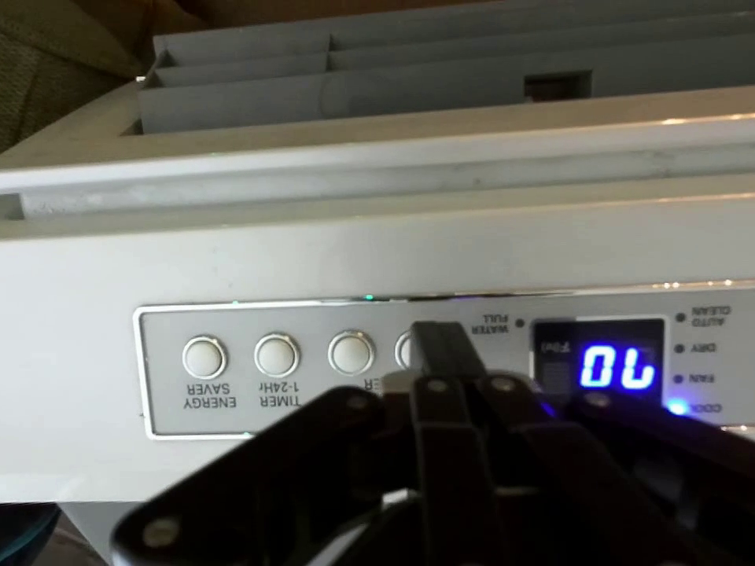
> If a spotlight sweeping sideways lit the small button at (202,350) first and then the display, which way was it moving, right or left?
right
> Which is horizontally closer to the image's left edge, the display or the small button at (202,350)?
the small button
